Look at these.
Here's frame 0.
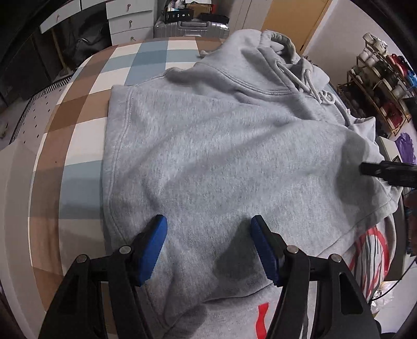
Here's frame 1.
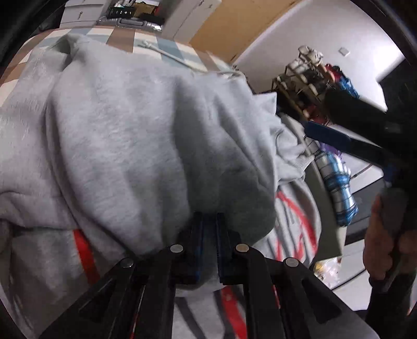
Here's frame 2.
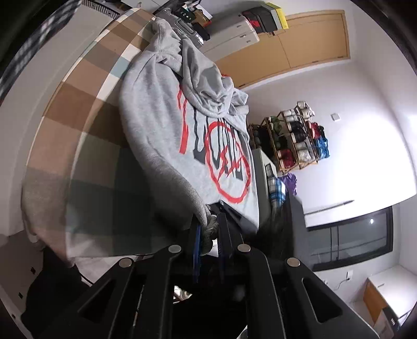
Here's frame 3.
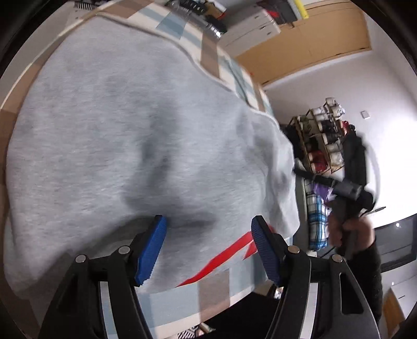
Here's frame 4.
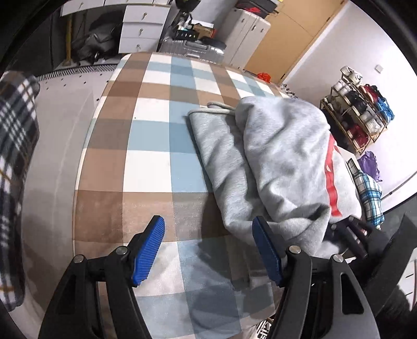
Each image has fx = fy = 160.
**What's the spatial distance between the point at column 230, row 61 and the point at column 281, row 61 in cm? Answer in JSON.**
{"answer_cm": 100.7}

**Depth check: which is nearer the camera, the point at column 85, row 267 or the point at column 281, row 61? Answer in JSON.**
{"answer": "point at column 85, row 267"}

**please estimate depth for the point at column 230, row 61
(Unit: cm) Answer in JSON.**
{"answer_cm": 128.7}

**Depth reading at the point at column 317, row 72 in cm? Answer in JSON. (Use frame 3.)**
{"answer_cm": 156.1}

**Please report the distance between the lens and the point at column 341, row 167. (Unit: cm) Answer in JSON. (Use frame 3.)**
{"answer_cm": 109.5}

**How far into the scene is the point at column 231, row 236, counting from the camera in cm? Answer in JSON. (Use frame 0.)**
{"answer_cm": 11.3}

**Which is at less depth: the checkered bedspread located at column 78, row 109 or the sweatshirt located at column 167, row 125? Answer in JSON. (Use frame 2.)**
{"answer": "checkered bedspread"}

